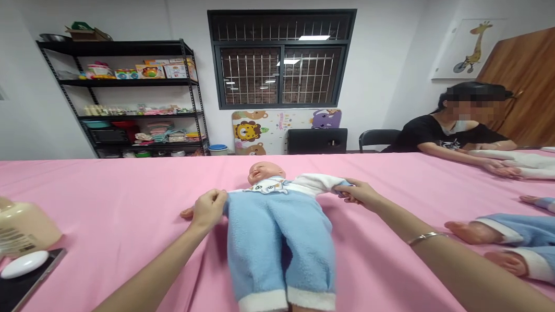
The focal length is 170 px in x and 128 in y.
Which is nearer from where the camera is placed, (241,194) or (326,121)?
(241,194)

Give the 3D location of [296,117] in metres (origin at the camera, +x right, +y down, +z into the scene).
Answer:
(0.254, -0.728, 2.420)

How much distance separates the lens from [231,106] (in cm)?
223.4

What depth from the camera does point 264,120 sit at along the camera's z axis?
2.256m

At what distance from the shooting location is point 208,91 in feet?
6.681

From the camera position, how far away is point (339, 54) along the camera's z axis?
7.075 ft

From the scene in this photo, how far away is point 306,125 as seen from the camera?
2482 mm

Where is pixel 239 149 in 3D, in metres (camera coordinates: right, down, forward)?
(-0.575, -0.121, 2.426)

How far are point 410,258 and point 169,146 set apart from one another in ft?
8.344

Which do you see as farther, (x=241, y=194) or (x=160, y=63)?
(x=160, y=63)

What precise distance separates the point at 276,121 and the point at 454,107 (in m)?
1.611

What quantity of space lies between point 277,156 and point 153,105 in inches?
84.50

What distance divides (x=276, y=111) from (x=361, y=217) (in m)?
2.102

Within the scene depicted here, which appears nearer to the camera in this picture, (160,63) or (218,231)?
(218,231)

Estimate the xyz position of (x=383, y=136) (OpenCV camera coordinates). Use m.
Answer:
(0.826, -0.206, 1.460)

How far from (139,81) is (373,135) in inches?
103.29

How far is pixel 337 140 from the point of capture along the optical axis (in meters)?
2.708

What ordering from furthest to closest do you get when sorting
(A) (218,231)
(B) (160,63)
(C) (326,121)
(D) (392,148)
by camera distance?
(C) (326,121), (B) (160,63), (D) (392,148), (A) (218,231)

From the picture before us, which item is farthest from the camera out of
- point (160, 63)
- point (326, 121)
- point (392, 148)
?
point (326, 121)

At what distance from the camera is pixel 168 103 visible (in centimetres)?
195.6

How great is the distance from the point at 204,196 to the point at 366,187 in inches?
14.23

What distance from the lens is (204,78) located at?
78.72 inches

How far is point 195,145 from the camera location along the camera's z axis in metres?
2.142
